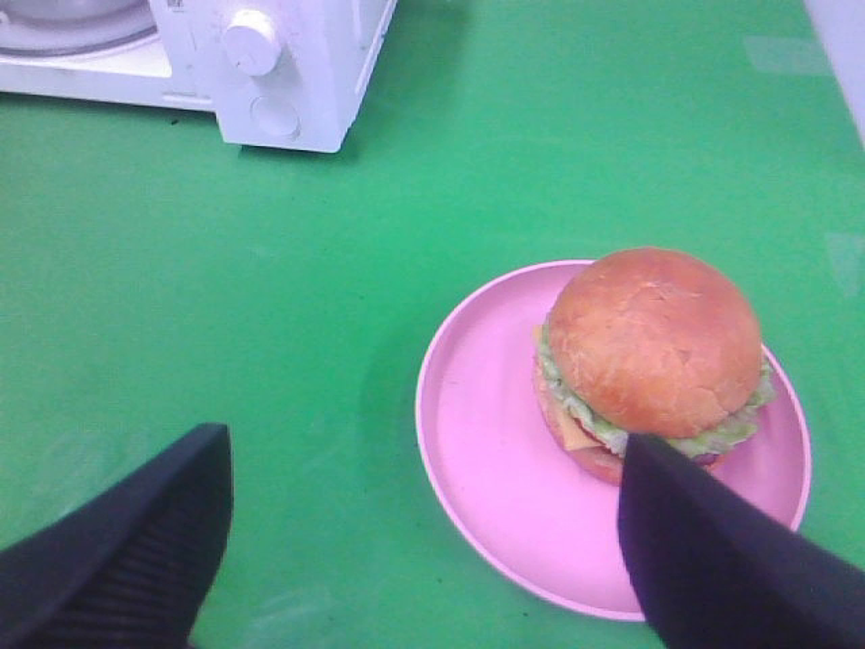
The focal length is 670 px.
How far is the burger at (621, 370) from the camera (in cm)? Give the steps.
True span ≈ 10.3 cm
Edge pixels: (538, 392), (760, 336)
Span in the image = √((760 - 538)² + (392 - 336)²) = 229 px
Distance = focal length · true span / span in the image = 670 · 10.3 / 229 = 30.1 cm
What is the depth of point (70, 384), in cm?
39.5
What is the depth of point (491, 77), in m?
0.574
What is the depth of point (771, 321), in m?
0.417
